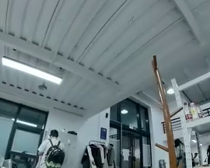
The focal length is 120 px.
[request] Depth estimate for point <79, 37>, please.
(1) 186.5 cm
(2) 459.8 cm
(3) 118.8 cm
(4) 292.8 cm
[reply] (1)
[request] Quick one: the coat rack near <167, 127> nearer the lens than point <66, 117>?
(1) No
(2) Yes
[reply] (2)
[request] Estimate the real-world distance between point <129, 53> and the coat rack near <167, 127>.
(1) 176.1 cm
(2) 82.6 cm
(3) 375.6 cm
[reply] (1)
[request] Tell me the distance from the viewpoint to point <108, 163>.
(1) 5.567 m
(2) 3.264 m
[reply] (2)
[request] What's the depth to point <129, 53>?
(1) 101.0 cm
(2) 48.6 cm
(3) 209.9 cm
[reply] (3)
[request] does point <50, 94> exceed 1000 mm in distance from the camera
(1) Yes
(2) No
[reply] (1)
